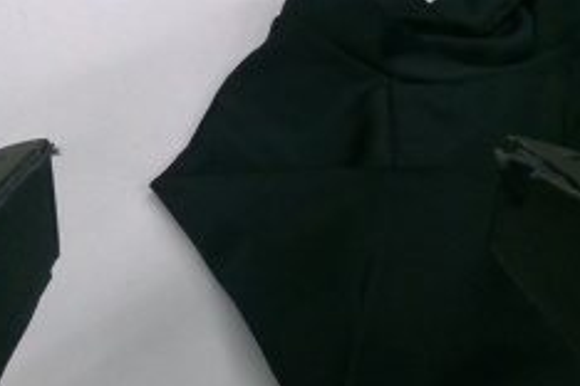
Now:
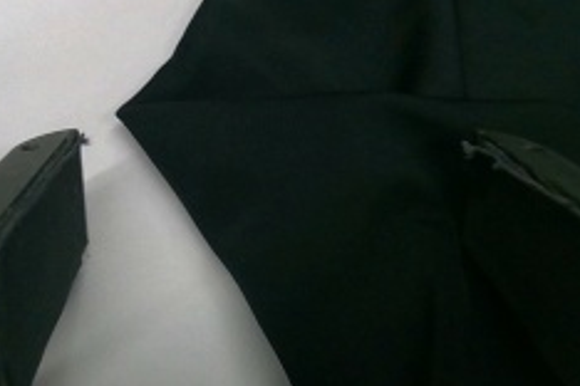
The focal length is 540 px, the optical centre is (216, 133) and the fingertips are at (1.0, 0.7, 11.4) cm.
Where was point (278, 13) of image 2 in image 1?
[264, 116]
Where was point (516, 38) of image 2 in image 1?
[433, 134]
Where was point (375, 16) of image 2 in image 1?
[333, 117]
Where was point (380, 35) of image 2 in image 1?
[336, 132]
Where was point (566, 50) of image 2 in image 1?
[468, 144]
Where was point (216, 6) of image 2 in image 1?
[221, 109]
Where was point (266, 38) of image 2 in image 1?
[254, 133]
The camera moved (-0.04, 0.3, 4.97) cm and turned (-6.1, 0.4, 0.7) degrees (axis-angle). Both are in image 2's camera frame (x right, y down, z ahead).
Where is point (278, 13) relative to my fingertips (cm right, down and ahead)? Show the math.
Same point in image 1: (264, 116)
Lens distortion: small
Without the rotation = (264, 116) rotated by (6.1, -0.4, -0.7) degrees = (260, 57)
Disparity in y = 57 − 13 = 44 px
Pixels from centre = 57 − 133 = -76 px
Depth = (focal length × move down − pixels from centre × move ahead) / disparity = (540 × 0.3 − (-76) × 4.97) / 44 = (162 − (-377.72)) / 44 = 539.72 / 44 = 12.3 cm
Right of the camera = (x − centre x) × depth / focal length = (278 − 216) × 12.3 / 540 = 1.4 cm
Down from the camera = (y − centre y) × depth / focal length = (13 − 133) × 12.3 / 540 = -2.7 cm
From the fingertips = (right, down, depth) − fingertips = (1.4, -2.7, 12.3) − (1.0, 0.7, 11.4) = (0.4, -3.4, 0.9) cm
Would the fingertips close on that exact spot? no
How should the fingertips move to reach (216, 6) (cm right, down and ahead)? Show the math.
Same point in image 1: (221, 109)
Lens distortion: small
Without the rotation = (221, 109) rotated by (6.1, -0.4, -0.7) degrees = (217, 51)
Disparity in y = 51 − 6 = 45 px
Pixels from centre = 51 − 133 = -82 px
Depth = (focal length × move down − pixels from centre × move ahead) / disparity = (540 × 0.3 − (-82) × 4.97) / 45 = (162 − (-407.54)) / 45 = 569.54 / 45 = 12.7 cm
Right of the camera = (x − centre x) × depth / focal length = (216 − 216) × 12.7 / 540 = 0.0 cm
Down from the camera = (y − centre y) × depth / focal length = (6 − 133) × 12.7 / 540 = -3.0 cm
From the fingertips = (right, down, depth) − fingertips = (0.0, -3.0, 12.7) − (1.0, 0.7, 11.4) = (-1.0, -3.7, 1.3) cm
Would the fingertips close on that exact spot? no
